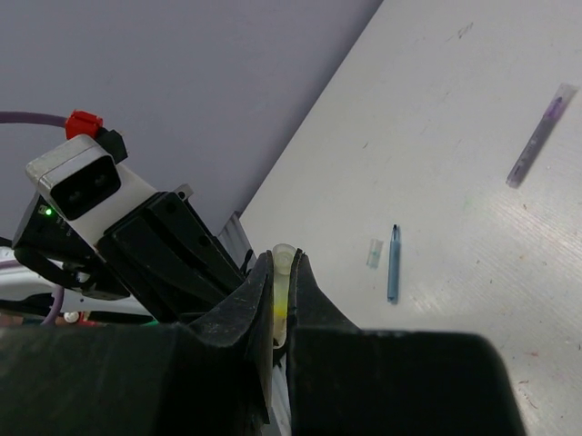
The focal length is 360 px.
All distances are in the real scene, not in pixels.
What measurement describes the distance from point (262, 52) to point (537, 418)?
698mm

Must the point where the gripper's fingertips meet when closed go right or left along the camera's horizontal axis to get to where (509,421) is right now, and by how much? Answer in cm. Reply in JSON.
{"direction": "right", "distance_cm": 2.3}

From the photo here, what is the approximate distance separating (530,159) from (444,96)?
0.170m

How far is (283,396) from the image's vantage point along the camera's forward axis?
60 millimetres

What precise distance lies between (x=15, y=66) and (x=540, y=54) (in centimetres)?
76.3

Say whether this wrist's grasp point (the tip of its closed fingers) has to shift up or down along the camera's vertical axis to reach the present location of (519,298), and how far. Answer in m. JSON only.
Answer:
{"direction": "down", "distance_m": 0.064}

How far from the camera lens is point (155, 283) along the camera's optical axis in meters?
0.236

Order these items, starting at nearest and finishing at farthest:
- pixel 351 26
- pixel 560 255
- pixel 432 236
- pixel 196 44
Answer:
pixel 560 255
pixel 432 236
pixel 196 44
pixel 351 26

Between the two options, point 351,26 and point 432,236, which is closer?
point 432,236

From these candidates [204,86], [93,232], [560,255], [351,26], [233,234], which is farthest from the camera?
[233,234]

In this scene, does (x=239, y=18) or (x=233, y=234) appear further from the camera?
(x=233, y=234)

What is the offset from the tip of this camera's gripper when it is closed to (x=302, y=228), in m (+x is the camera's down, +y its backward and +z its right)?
(0.004, -0.509, 0.013)

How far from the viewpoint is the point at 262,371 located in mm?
73

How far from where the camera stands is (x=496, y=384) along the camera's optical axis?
0.031m

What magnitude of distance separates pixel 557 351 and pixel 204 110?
0.675 m

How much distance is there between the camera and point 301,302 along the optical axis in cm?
9.3

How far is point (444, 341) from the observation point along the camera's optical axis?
0.034 metres

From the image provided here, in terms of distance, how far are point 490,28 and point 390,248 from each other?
33.4cm

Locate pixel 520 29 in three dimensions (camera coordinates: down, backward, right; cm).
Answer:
(-23.9, -45.2, 28.4)

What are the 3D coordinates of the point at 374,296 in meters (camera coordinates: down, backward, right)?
(0.110, -0.487, 0.104)

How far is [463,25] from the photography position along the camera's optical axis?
1.724ft

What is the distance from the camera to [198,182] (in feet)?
2.620

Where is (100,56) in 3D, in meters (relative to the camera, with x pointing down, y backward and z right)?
(-0.274, -0.608, -0.340)

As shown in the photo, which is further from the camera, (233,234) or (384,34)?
(233,234)

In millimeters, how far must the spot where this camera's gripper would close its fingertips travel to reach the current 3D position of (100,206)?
150

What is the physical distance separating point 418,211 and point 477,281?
4.84 inches

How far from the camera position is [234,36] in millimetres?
672
